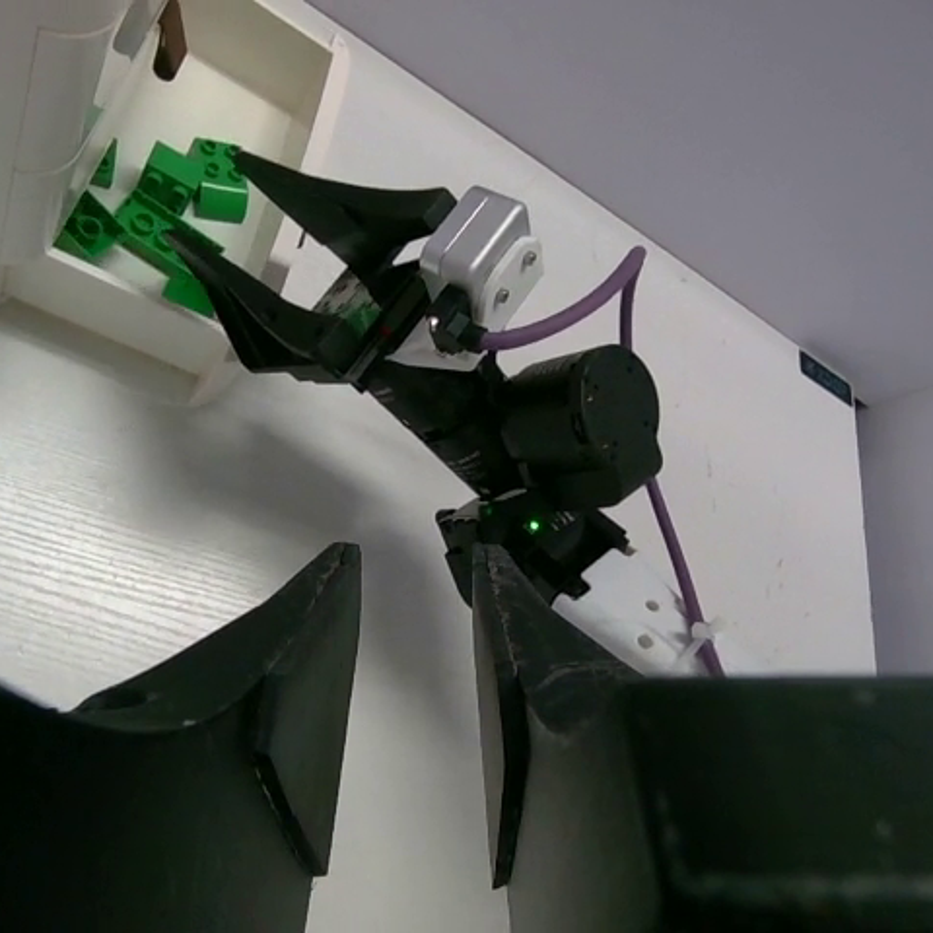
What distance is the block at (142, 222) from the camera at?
0.466 metres
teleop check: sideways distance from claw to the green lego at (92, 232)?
0.199 metres left
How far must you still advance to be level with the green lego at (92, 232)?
0.302 metres
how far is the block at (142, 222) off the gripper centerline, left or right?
0.181 metres left
